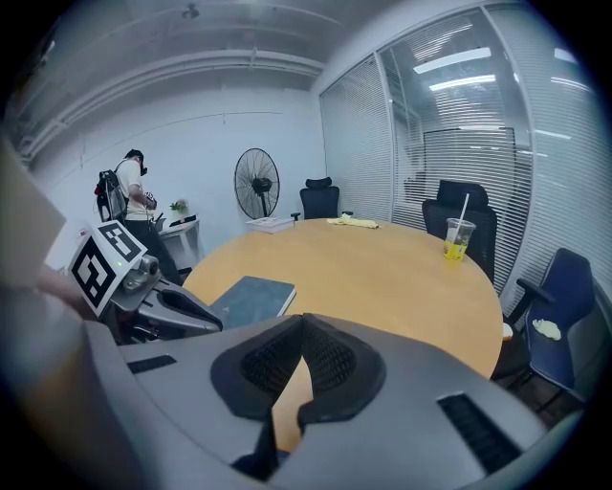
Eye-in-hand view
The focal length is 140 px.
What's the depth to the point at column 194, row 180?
60.5 inches
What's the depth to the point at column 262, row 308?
9.5 inches
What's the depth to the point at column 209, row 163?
61.4 inches
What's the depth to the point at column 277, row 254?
19.1 inches
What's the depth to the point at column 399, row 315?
8.2 inches
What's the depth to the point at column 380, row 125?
41.1 inches
